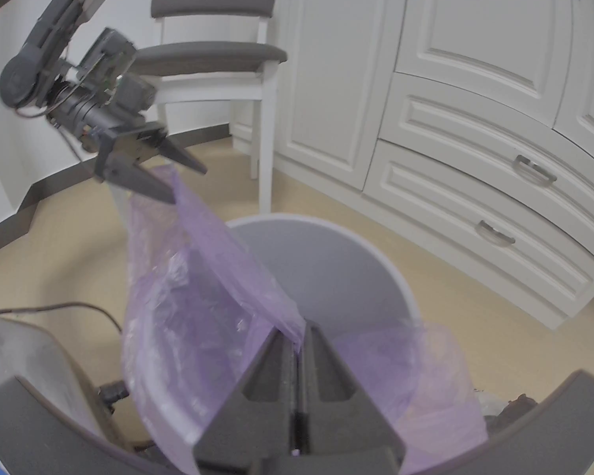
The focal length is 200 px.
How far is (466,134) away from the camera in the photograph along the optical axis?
35.0 centimetres

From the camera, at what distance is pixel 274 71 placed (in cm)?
27.9

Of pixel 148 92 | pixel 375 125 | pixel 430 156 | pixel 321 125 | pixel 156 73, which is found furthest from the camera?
pixel 321 125

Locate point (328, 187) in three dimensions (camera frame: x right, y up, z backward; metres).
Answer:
(0.116, 0.182, -0.730)

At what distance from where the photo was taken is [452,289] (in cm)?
47.0

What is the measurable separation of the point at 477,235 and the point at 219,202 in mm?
783

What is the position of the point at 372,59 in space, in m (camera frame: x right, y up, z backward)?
(0.203, 0.459, -0.397)

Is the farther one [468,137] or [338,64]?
[338,64]

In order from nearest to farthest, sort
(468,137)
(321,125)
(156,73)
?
(156,73) < (468,137) < (321,125)

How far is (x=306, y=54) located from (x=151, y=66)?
0.507m

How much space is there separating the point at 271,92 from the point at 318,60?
36.5 centimetres

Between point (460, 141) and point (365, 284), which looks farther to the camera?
point (460, 141)

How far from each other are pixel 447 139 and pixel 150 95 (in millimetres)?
570

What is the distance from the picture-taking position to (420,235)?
568 millimetres

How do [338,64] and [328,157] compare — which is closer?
[338,64]

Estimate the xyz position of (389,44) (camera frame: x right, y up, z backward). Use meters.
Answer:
(0.236, 0.473, -0.349)

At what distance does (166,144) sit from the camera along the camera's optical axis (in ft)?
0.690

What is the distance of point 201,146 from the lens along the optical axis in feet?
3.405

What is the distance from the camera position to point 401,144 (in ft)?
1.551

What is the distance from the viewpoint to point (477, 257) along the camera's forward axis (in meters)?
0.465

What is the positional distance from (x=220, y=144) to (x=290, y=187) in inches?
24.90

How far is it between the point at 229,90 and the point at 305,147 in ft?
1.500

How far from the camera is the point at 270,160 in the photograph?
39.3 centimetres
